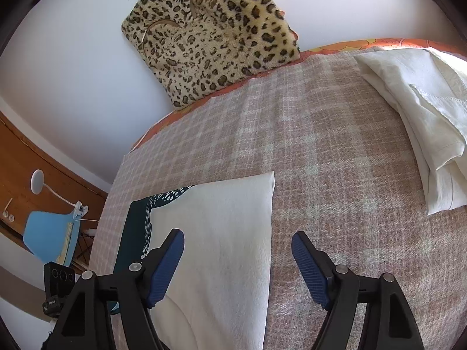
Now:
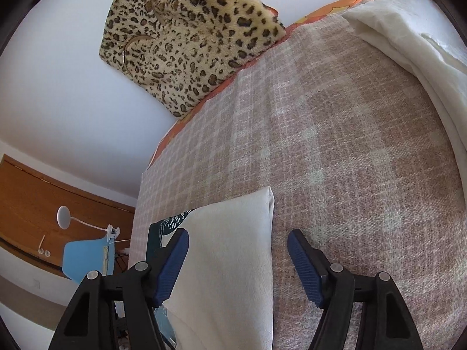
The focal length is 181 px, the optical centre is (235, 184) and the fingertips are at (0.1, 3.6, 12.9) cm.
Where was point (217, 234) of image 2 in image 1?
[216, 211]
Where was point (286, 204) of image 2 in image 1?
[285, 188]
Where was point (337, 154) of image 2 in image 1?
[330, 156]
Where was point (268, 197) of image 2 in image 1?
[271, 179]
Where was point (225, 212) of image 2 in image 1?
[228, 189]
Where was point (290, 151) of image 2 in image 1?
[292, 149]
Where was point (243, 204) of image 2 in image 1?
[248, 182]
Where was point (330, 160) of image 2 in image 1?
[324, 159]
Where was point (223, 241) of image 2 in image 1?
[222, 217]
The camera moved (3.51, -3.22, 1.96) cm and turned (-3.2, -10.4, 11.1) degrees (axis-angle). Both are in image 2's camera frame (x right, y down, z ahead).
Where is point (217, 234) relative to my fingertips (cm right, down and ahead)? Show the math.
In image 1: (216, 211)
Lens distortion: small
With the camera's turn undone = (216, 211) rotated by (3.2, 10.4, -11.1) degrees = (253, 201)
Disparity in x = 253 - 217 = 36 px
Pixels from centre = 253 - 235 = 18 px
Depth = (focal length * move right - pixels from centre * move ahead) / disparity = (181 * 3.51 - 18 * 1.96) / 36 = (635.31 - 35.28) / 36 = 600.03 / 36 = 16.7 cm
Right of the camera: about -1.7 cm
Down from the camera: about 4.8 cm
From the fingertips = (right, down, depth) - fingertips = (-1.7, 4.8, 16.7) - (0.1, 3.6, 12.9) = (-1.8, 1.2, 3.8) cm
Between the fingers? no
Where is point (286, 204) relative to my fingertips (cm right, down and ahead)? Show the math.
In image 1: (285, 188)
Lens distortion: small
With the camera's turn undone = (285, 188) rotated by (3.2, 10.4, -11.1) degrees = (321, 164)
Disparity in y = 164 - 204 = -40 px
Pixels from centre = 164 - 184 = -20 px
Depth = (focal length * move down - pixels from centre * move ahead) / disparity = (181 * (-3.22) - (-20) * 1.96) / (-40) = (-582.82 - (-39.2)) / (-40) = -543.62 / (-40) = 13.6 cm
Right of the camera = (x - centre x) * depth / focal length = (286 - 235) * 13.6 / 181 = 3.8 cm
Down from the camera = (y - centre y) * depth / focal length = (204 - 184) * 13.6 / 181 = 1.5 cm
From the fingertips = (right, down, depth) - fingertips = (3.8, 1.5, 13.6) - (0.1, 3.6, 12.9) = (3.7, -2.1, 0.7) cm
Between the fingers? no
